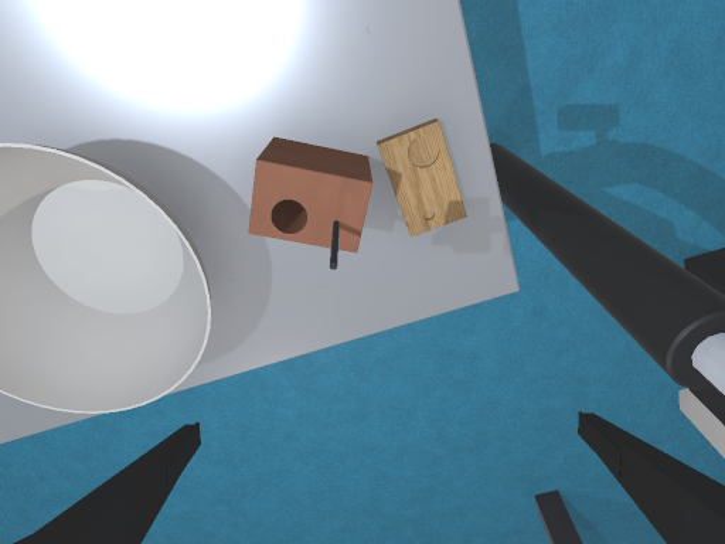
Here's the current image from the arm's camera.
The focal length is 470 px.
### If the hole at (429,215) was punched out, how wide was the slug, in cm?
Approx. 0.9 centimetres

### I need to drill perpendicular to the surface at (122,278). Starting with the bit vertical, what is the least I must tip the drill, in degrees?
Approx. 0 deg

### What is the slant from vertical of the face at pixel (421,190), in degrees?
Approx. 90 deg

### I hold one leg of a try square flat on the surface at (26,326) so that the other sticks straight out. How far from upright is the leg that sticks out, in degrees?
Approx. 60 deg

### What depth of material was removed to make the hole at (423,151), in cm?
Approx. 0.3 centimetres

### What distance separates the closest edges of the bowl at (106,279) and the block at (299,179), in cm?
Approx. 3.7 centimetres

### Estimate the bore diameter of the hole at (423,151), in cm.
Approx. 2.4 centimetres

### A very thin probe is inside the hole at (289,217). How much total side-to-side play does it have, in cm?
Approx. 2.4 centimetres

